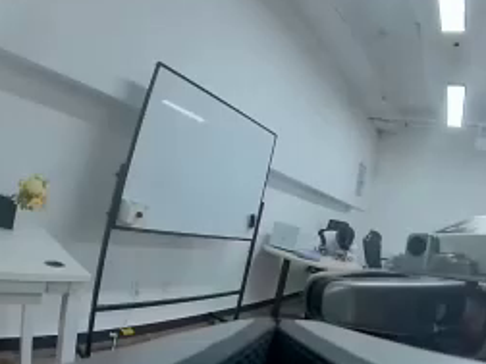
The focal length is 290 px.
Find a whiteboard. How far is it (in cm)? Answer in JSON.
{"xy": [199, 158], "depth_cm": 173.6}
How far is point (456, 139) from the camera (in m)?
4.671
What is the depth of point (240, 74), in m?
2.164
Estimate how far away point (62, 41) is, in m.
1.109
